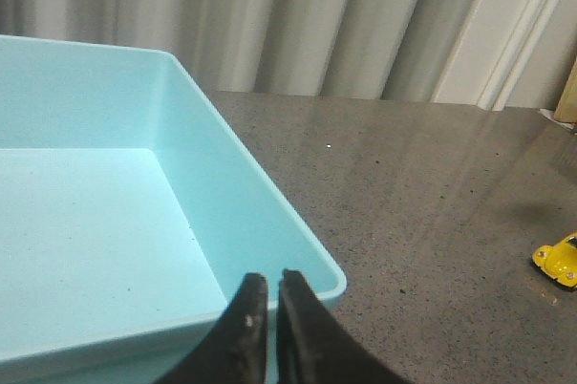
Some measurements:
beetle pixel:
558,259
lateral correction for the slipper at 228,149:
not found
